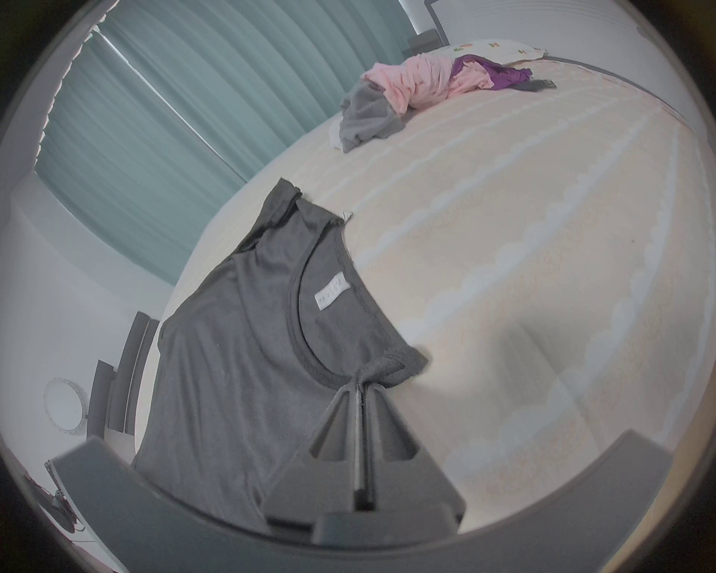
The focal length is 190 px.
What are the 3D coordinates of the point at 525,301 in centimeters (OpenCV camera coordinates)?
(9.4, 0.8, 8.7)

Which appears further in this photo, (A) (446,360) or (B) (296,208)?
(B) (296,208)

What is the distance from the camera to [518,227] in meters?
0.106

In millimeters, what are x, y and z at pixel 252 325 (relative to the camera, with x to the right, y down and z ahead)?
(-108, 40, 182)

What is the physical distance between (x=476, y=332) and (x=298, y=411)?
12.4cm

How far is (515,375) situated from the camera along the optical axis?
0.244 ft

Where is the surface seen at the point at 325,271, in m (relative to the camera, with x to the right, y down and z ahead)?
(-0.030, -0.014, 0.178)

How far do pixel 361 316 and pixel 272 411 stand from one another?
0.102 metres

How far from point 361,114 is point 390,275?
1.124 ft

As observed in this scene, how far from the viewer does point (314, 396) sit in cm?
11.6

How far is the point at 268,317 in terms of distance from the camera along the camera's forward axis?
0.581 ft

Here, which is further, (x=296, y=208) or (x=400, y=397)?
(x=296, y=208)

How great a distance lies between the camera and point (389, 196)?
18.9cm

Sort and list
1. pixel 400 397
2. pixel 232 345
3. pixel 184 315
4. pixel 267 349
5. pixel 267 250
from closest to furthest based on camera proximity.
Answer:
pixel 400 397 → pixel 267 349 → pixel 232 345 → pixel 267 250 → pixel 184 315

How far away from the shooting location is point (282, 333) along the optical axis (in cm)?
15.8

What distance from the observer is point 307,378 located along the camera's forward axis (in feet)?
0.419

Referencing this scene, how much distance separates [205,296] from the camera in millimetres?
322

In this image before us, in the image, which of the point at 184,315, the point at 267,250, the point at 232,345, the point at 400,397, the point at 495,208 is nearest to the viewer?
the point at 400,397

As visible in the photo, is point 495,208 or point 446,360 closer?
point 446,360

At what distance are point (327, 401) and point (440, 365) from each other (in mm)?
71

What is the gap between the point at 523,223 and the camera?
0.345ft

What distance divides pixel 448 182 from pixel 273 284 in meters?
0.208

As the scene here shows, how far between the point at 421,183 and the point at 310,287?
15.1cm
